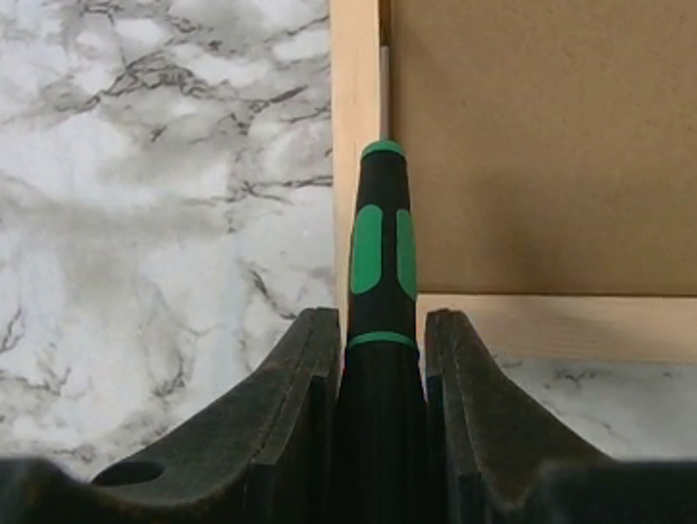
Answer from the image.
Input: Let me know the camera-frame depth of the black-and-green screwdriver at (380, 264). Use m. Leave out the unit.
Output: 0.138
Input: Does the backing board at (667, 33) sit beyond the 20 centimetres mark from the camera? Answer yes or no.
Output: no
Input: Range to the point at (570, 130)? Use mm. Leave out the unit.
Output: 178
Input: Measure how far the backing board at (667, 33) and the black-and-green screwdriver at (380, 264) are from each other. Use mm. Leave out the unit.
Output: 90
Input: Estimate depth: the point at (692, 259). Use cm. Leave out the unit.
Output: 16.5
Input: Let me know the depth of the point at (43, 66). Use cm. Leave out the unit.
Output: 28.2
